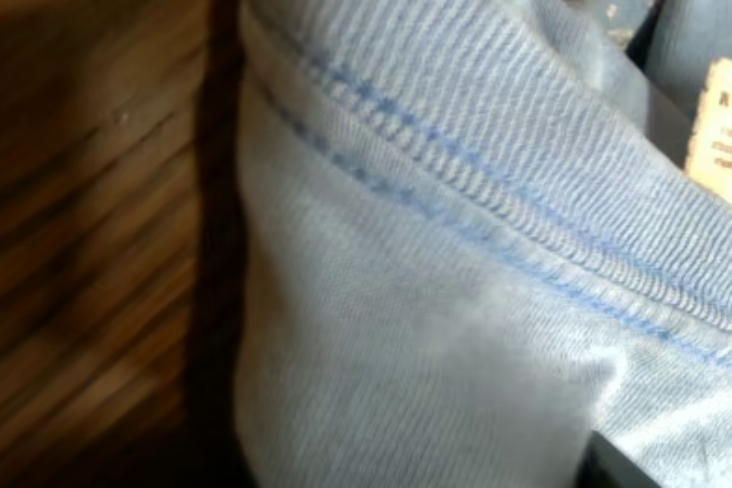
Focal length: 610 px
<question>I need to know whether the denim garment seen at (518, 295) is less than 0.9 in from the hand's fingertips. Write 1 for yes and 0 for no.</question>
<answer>0</answer>
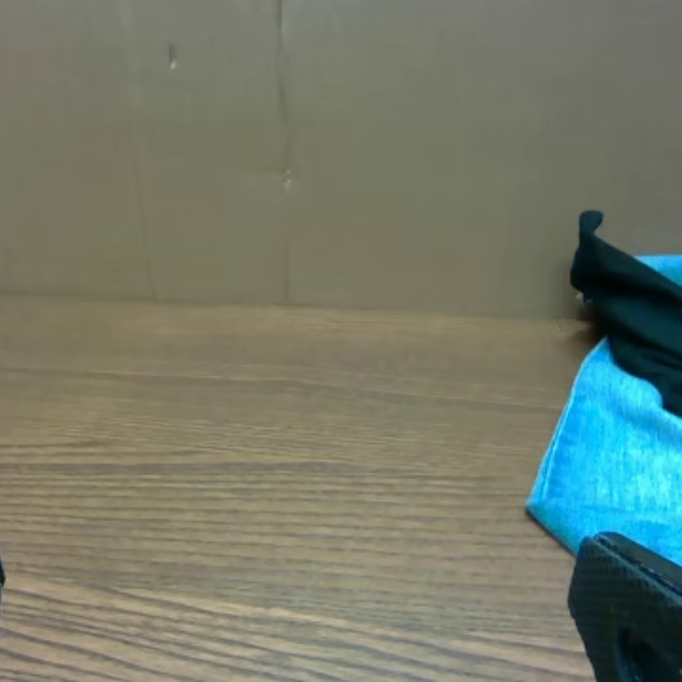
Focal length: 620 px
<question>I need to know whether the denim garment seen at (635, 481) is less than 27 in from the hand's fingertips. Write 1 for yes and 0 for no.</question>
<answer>1</answer>
